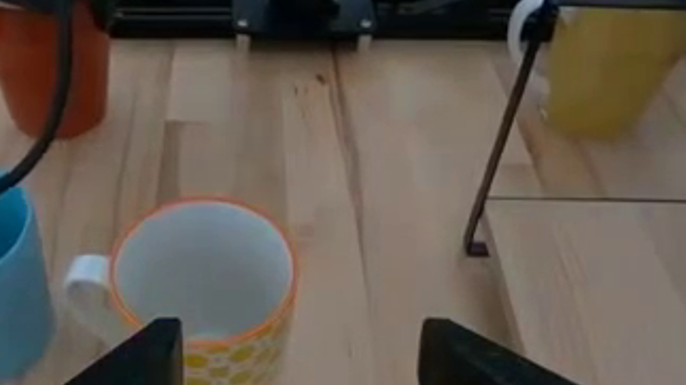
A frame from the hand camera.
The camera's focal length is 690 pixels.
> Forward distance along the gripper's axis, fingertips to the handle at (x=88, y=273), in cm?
About 20.1 centimeters, forward only.
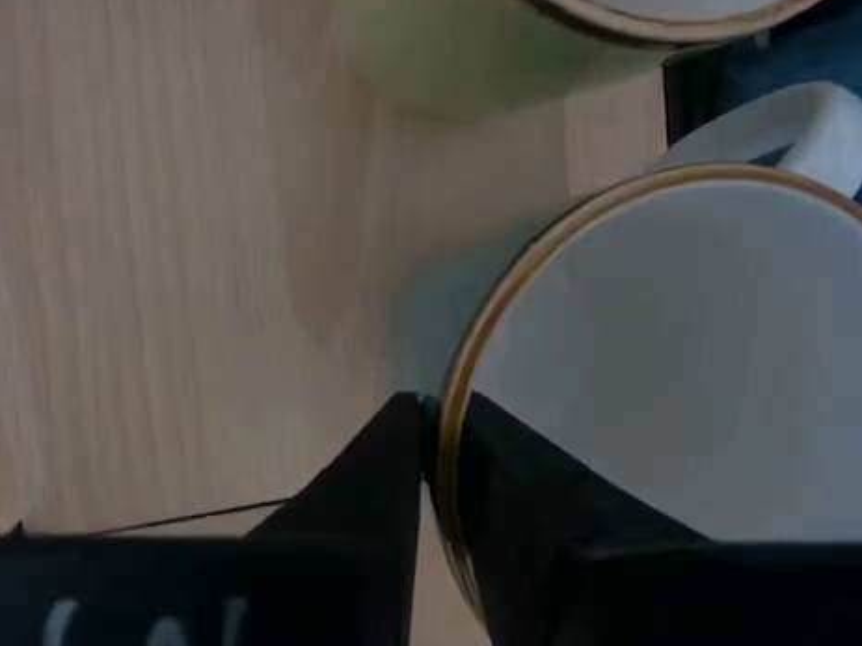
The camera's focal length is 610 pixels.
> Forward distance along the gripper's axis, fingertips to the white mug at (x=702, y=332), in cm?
About 1.9 centimeters, forward only.
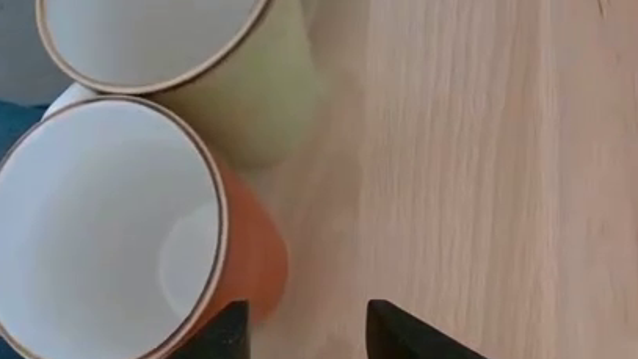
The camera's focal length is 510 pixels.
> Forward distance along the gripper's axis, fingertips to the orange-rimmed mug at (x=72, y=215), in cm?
About 6.2 centimeters, forward only.
